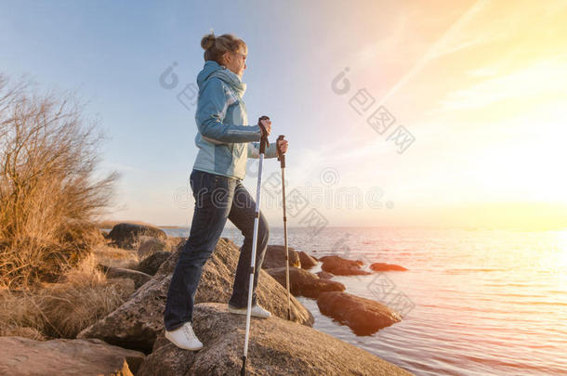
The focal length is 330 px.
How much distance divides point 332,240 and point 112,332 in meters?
34.3

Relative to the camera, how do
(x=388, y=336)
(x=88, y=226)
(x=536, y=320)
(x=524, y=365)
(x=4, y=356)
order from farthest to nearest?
(x=88, y=226) > (x=536, y=320) > (x=388, y=336) > (x=524, y=365) > (x=4, y=356)

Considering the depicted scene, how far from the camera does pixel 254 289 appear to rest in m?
3.15

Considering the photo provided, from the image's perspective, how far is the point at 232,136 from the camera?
2.64 metres

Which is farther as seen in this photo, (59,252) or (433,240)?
(433,240)

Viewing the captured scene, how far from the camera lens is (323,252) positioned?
22516mm

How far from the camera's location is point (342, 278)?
11.8 meters

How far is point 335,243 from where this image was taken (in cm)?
3181

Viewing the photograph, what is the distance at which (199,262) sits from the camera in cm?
268

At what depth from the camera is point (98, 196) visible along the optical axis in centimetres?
1266

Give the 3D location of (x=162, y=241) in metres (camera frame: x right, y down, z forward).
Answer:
(-4.62, 2.05, 12.45)

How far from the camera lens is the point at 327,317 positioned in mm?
6523

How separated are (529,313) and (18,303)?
9231mm

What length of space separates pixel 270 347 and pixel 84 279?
15.1 feet

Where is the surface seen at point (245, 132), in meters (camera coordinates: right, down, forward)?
(-0.31, -0.46, 2.70)

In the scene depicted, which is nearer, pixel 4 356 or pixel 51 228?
pixel 4 356

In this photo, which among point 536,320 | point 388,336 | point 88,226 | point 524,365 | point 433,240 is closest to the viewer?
point 524,365

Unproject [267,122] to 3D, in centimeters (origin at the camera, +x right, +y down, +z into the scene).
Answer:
(-14, -57, 283)

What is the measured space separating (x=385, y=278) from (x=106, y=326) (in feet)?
32.7

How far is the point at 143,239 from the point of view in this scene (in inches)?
519

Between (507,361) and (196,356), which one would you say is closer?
(196,356)

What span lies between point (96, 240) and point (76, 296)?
730 cm

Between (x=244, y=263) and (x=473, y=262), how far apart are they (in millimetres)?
15528
